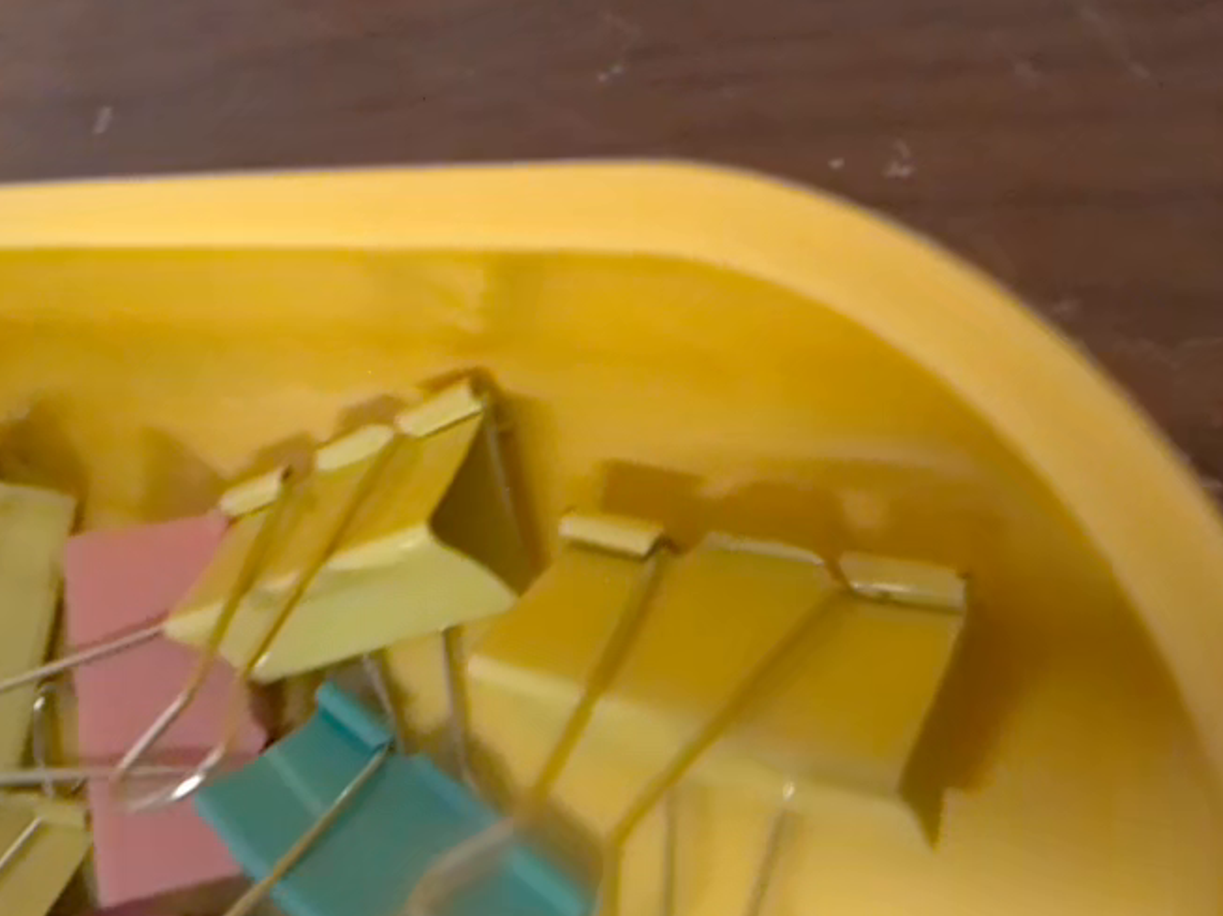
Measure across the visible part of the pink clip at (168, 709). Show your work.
Real size ≈ 2.9 cm
Edges: (74, 724), (252, 696)
Size in pixels = sqrt((252 - 74)^2 + (724 - 696)^2) = 180 px
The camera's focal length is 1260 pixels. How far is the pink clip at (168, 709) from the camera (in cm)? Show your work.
Distance from the camera = focal length * real size / size in pixels = 1260 * 2.9 / 180 = 20.3 cm
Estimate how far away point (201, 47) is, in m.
0.21
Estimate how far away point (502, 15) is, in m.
0.18
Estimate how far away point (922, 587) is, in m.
0.14
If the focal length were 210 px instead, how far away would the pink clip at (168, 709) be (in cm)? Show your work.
Distance from the camera = focal length * real size / size in pixels = 210 * 2.9 / 180 = 3.4 cm
